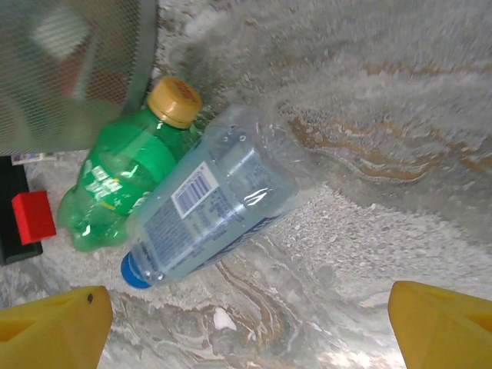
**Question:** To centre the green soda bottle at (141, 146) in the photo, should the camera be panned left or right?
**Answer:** left

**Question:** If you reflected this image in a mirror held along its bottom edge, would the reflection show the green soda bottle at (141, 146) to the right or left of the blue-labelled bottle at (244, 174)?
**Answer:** left

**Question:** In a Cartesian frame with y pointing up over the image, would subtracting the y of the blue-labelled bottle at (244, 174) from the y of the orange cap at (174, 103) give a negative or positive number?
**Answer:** positive

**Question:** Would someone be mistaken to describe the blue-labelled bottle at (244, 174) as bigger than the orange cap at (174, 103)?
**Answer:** no

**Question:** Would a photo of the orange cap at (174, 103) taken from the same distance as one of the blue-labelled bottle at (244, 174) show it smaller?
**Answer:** yes

